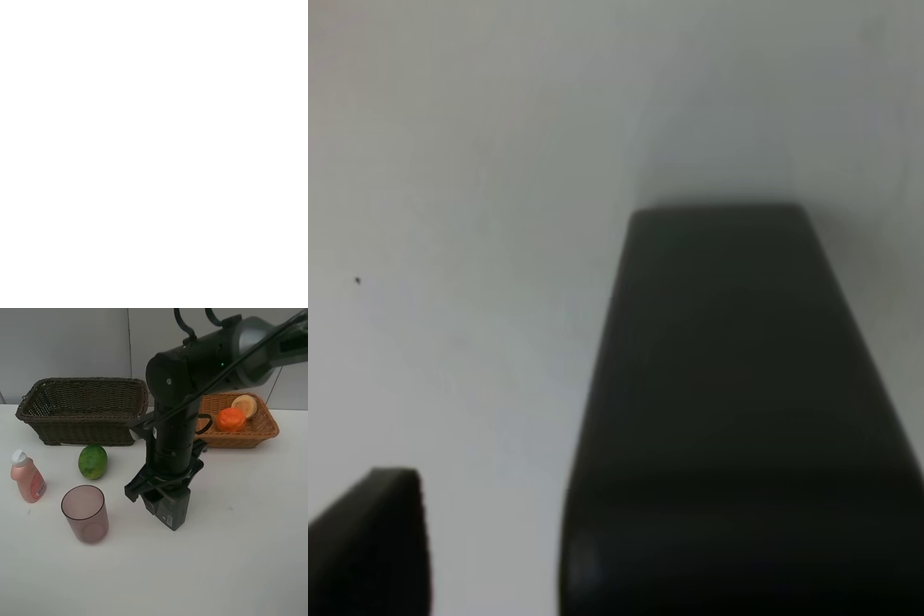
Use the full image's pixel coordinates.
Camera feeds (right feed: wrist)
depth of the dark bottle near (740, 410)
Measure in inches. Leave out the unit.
3.6
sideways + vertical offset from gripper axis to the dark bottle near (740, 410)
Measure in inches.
right: 0.1, up: 1.1
